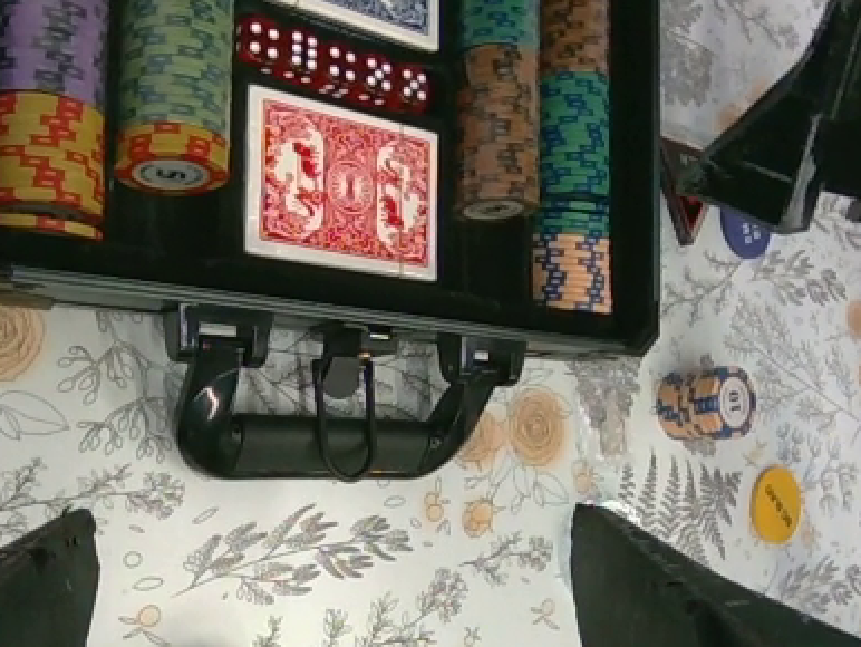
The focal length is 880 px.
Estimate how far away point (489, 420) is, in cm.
42.1
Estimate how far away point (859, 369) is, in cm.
60.5
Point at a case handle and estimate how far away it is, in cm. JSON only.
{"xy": [221, 442], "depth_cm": 32.4}
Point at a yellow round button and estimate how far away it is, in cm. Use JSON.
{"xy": [777, 509], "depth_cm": 54.4}
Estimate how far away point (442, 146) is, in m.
0.38
